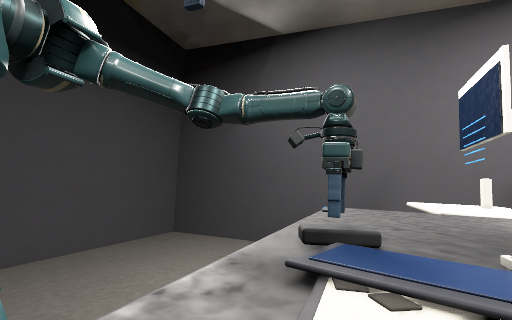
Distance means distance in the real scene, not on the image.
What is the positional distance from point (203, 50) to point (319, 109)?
5.034 meters

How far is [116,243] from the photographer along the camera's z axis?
3792 millimetres

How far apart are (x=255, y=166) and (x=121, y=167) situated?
196.0 cm

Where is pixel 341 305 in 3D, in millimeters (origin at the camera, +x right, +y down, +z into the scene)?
(67, 114, 219)

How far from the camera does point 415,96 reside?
377.0 cm

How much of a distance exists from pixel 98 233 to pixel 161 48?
3.007 m

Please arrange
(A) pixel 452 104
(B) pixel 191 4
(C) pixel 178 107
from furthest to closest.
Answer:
(A) pixel 452 104, (C) pixel 178 107, (B) pixel 191 4

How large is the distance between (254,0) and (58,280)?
3.835m

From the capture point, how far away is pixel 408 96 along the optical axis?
12.468 ft

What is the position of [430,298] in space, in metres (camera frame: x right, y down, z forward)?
(0.139, 0.111, 0.223)

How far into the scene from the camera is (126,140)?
393.9 centimetres

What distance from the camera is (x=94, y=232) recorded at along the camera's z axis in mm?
3479

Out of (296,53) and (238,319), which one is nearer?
(238,319)

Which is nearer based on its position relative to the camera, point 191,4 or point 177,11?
point 191,4

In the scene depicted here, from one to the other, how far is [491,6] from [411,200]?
8.782ft

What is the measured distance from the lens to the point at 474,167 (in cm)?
345.6

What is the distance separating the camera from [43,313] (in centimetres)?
178.1

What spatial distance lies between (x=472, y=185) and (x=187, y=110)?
13.173ft

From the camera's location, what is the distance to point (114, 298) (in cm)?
205.1

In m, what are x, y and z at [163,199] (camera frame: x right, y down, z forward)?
(-1.553, 0.663, 4.681)

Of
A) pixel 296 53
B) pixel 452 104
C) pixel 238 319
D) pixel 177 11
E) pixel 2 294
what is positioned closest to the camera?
pixel 238 319

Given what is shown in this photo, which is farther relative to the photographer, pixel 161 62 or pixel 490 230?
pixel 161 62

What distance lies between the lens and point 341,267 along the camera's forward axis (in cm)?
28.7
